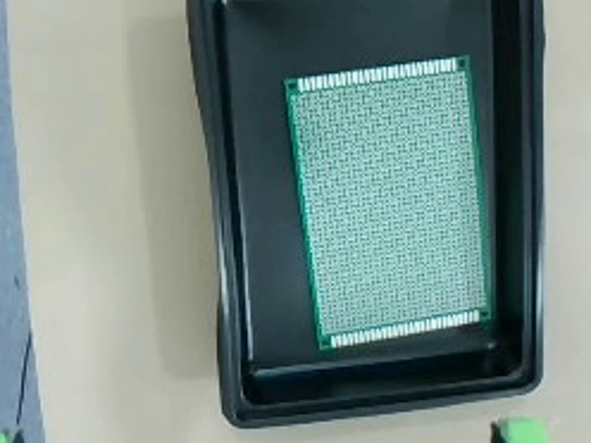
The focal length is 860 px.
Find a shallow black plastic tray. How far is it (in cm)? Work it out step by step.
Location: (277, 17)
Edges: (213, 192), (539, 173)
Size in pixels = √((539 − 213)² + (192 − 173)²) = 327 px
Actual size ≈ 13.2 cm
Distance = focal length × actual size ÷ size in pixels = 860 × 13.2 ÷ 327 = 34.7 cm
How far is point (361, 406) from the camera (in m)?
0.350
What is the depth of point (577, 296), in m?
0.383
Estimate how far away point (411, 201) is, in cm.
36.2
